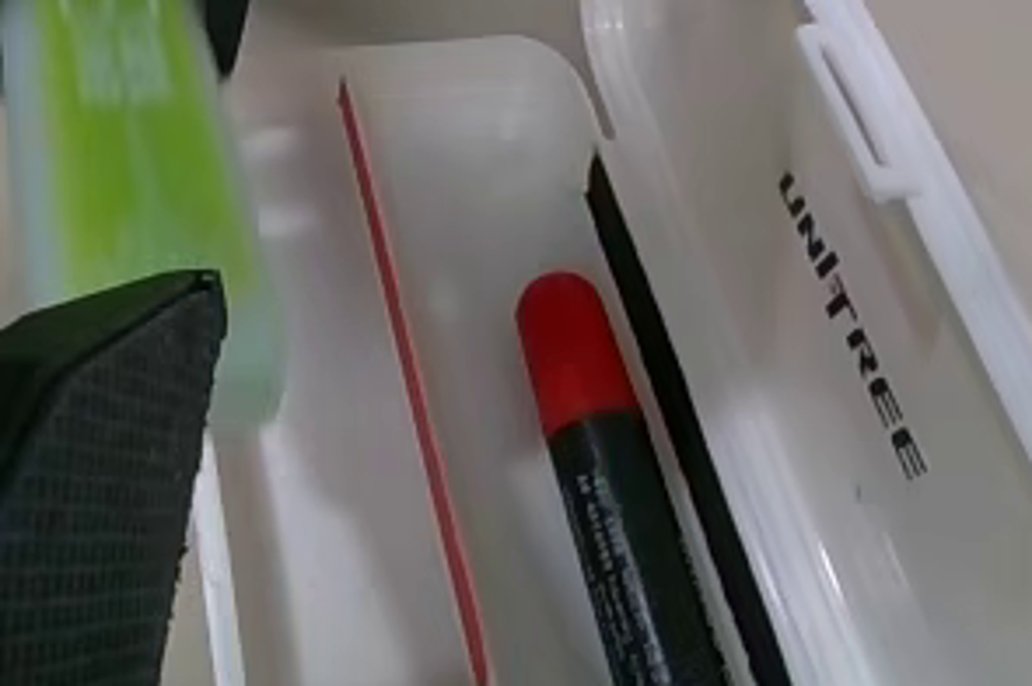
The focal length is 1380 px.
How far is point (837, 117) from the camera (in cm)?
16.9
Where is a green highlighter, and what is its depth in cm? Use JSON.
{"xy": [124, 152], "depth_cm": 15.9}
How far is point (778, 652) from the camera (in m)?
0.225
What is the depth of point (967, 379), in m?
0.173
